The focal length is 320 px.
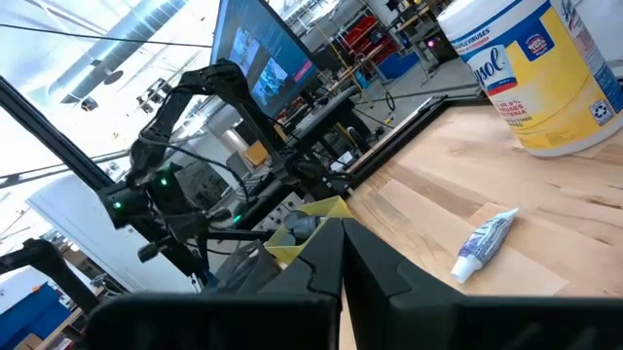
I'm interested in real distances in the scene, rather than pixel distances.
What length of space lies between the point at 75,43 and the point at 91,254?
243.7cm

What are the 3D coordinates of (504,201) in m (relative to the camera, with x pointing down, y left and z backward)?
(0.030, -0.230, -0.373)

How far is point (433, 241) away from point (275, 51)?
92.1 centimetres

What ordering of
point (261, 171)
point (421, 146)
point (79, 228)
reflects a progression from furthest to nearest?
point (79, 228)
point (261, 171)
point (421, 146)

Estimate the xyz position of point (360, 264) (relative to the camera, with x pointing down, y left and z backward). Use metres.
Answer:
(0.022, -0.012, -0.077)

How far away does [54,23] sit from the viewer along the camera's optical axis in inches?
117.00

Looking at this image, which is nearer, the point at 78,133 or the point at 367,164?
the point at 367,164

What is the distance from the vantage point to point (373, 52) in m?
5.611

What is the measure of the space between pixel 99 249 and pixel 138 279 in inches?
23.83

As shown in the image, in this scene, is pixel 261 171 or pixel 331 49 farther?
pixel 331 49

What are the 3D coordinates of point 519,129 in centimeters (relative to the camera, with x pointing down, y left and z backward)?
(-5.7, -25.1, -37.8)

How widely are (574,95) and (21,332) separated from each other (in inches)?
161.73

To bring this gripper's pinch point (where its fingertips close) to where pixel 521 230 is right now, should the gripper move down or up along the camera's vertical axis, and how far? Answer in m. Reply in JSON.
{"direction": "down", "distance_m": 0.038}

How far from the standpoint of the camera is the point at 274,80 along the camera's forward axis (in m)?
1.244

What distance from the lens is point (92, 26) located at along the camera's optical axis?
3229mm

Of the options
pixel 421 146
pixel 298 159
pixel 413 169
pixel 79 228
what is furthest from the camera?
pixel 79 228

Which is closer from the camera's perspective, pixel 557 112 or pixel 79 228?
pixel 557 112

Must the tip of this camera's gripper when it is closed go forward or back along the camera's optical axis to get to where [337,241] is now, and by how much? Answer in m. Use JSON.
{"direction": "back", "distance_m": 0.025}

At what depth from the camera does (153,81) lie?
447.3 centimetres

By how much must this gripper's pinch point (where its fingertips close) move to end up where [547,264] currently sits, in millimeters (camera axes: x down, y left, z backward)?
(59, -197, -166)

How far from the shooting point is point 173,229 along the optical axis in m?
0.576

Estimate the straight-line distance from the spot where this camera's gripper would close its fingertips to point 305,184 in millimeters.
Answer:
654

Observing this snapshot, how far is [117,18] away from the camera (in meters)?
3.366

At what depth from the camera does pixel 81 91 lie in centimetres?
342.4

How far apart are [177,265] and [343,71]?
5.174 m

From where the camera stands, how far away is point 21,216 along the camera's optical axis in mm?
3821

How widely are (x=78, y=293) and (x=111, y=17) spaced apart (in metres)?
3.590
